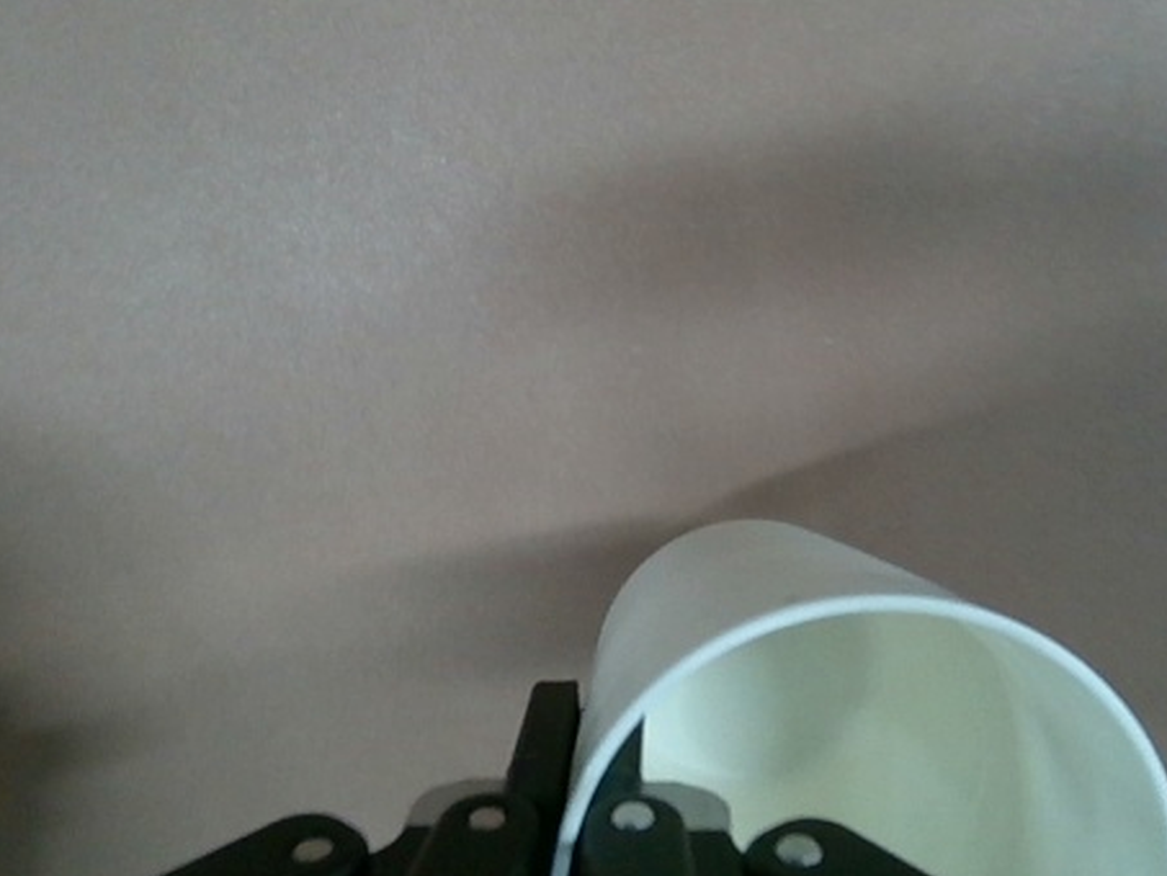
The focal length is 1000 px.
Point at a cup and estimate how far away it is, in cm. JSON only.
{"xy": [802, 678], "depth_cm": 21.2}
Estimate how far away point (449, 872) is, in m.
0.106
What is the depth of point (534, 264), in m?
0.214
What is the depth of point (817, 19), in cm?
20.6
